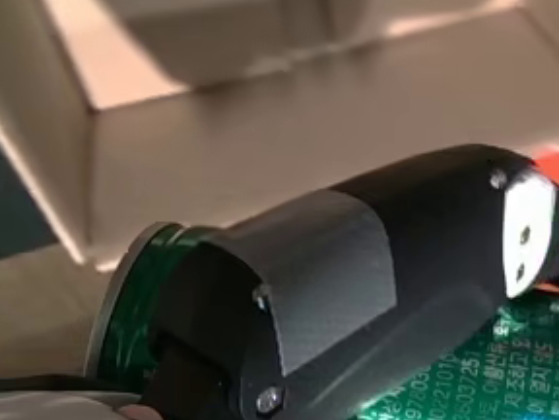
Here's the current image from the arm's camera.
Prompt: ok so pixel (24, 288) and pixel (224, 4), which one is further away from the camera in this shot
Tell me briefly.
Response: It would be pixel (24, 288).

Prompt: Is pixel (94, 86) farther from the camera than pixel (505, 140)?
Response: Yes.

Prompt: If I'm looking through this camera, how far away is pixel (484, 129)? Tell me briefly.
Response: Close to 12.3 inches.

Prompt: How far away from the viewer does pixel (90, 34) sit? Tell me briefly.
Response: I'd estimate 13.4 inches.

Prompt: If I'm looking through this camera, how far away is pixel (185, 135)? Tell me briefly.
Response: 13.5 inches or so.

Prompt: From pixel (24, 288), how far is pixel (185, 135)? Tell me briefly.
Response: Estimated: 48.7 inches.

Prompt: Can you estimate how far pixel (94, 86) is from pixel (90, 34)? Tell me briefly.
Response: approx 1.1 inches

